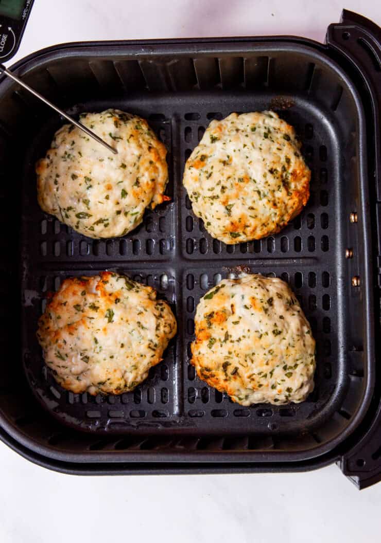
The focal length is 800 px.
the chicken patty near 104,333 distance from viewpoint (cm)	52
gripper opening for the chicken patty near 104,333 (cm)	9
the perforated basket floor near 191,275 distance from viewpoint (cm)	54
